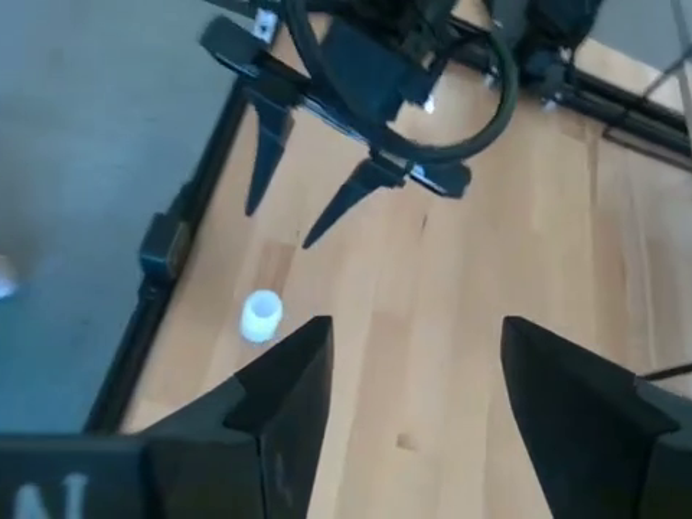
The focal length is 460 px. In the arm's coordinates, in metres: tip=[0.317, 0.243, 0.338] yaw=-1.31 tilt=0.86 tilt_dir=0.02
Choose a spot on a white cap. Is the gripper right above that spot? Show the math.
White cap: at (263, 307)
Spot straight below the gripper: (276, 443)
Error right in the image ≈ -0.026 m
Error up in the image ≈ 0.102 m
Image right, in the arm's axes = (cos(yaw), sin(yaw)) = (cos(-1.31), sin(-1.31)) = (0.258, -0.966)
Image up, in the arm's axes = (-sin(yaw), cos(yaw)) = (0.966, 0.258)
Move = error right × image right + error up × image up = -0.026 × (0.258, -0.966) + 0.102 × (0.966, 0.258) = (0.092, 0.051) m
Target = tip + move = (0.317, 0.243) + (0.092, 0.051) = (0.409, 0.294) m
Distance to move = √(0.092² + 0.051²) = 0.105 m
Lined up (within 0.02 m)? 0.105 ≥ 0.02, so no
